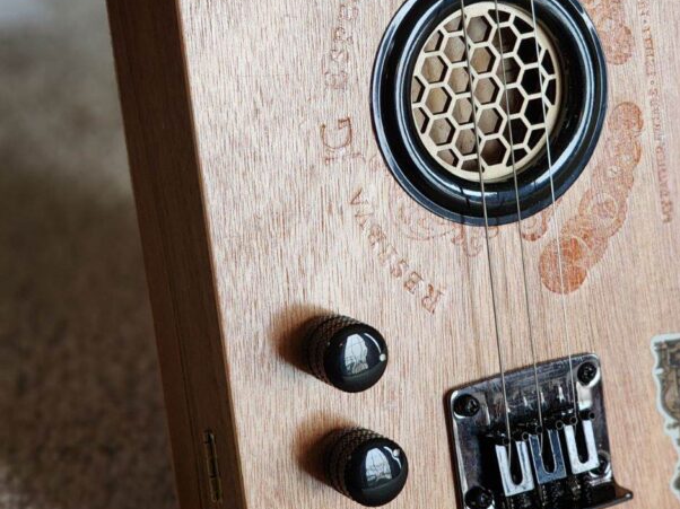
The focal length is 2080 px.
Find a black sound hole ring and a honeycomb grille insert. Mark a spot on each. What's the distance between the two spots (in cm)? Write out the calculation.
Black sound hole ring: pixel (573, 80), depth ≈ 66.9 cm
Honeycomb grille insert: pixel (495, 88), depth ≈ 65.8 cm
Gap across the image ≈ 2.5 cm
Depth gap = 66.9 - 65.8 = 1.1 cm
Total distance = √(gap across the image² + depth gap²) = √(2.5² + 1.1²) = 2.7 cm
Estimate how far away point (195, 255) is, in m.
0.635
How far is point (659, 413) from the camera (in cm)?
68.7
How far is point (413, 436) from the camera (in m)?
0.650
